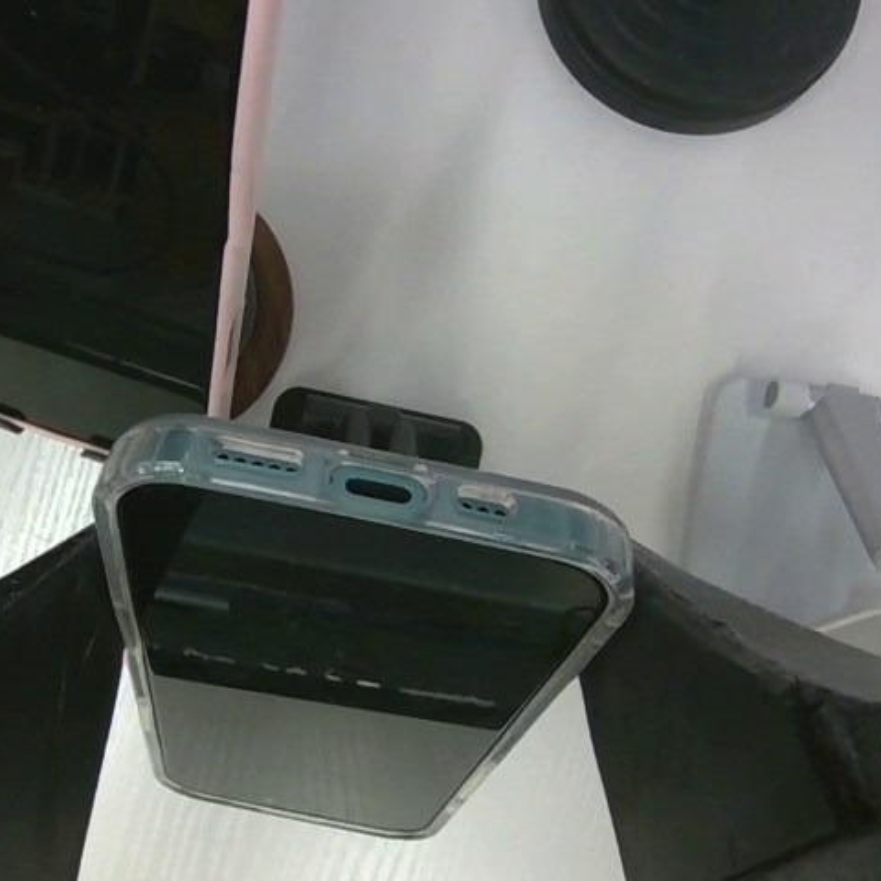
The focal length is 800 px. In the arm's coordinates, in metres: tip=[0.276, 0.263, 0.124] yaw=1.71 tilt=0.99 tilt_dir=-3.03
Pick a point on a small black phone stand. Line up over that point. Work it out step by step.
Small black phone stand: at (375, 419)
Going straight down, the gripper lands at: (347, 532)
Gap right in the image ≈ 0.011 m
Gap up in the image ≈ 0.033 m
Image right, in the arm's axes = (cos(yaw), sin(yaw)) = (cos(1.71), sin(1.71)) = (-0.139, 0.990)
Image up, in the arm's axes = (-sin(yaw), cos(yaw)) = (-0.990, -0.139)
Move = gap right × image right + gap up × image up = 0.011 × (-0.139, 0.990) + 0.033 × (-0.990, -0.139) = (-0.034, 0.006) m
Target = tip + move = (0.276, 0.263) + (-0.034, 0.006) = (0.242, 0.269) m
Distance to move = √((-0.034)² + 0.006²) = 0.035 m
Lined up before the move (within 0.02 m)? 0.035 ≥ 0.02, so no
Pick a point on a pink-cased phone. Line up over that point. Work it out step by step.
Pink-cased phone: at (78, 202)
Going straight down, the gripper lands at: (347, 532)
Gap right in the image ≈ -0.052 m
Gap up in the image ≈ 0.063 m
Image right, in the arm's axes = (cos(yaw), sin(yaw)) = (cos(1.71), sin(1.71)) = (-0.139, 0.990)
Image up, in the arm's axes = (-sin(yaw), cos(yaw)) = (-0.990, -0.139)
Move = gap right × image right + gap up × image up = -0.052 × (-0.139, 0.990) + 0.063 × (-0.990, -0.139) = (-0.055, -0.060) m
Target = tip + move = (0.276, 0.263) + (-0.055, -0.060) = (0.221, 0.203) m
Distance to move = √((-0.055)² + (-0.060)²) = 0.081 m
Lined up before the move (within 0.02 m)? 0.081 ≥ 0.02, so no
